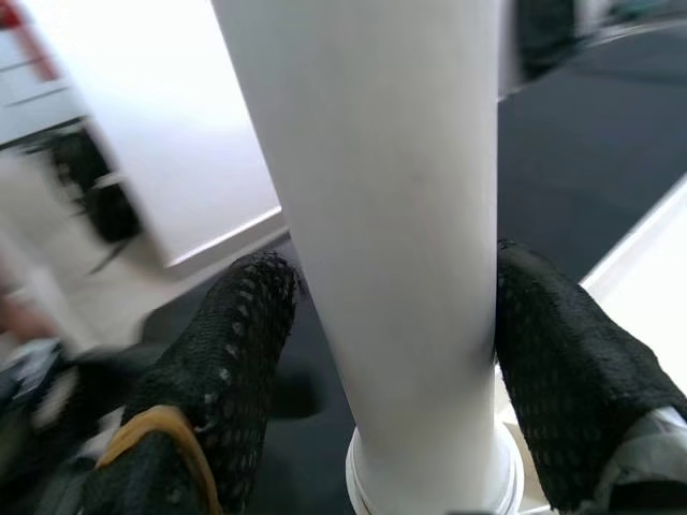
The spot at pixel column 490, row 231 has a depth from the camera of 3 inches.
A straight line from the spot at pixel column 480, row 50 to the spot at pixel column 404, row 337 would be 2 inches long.
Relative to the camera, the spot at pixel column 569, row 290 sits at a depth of 3 inches.
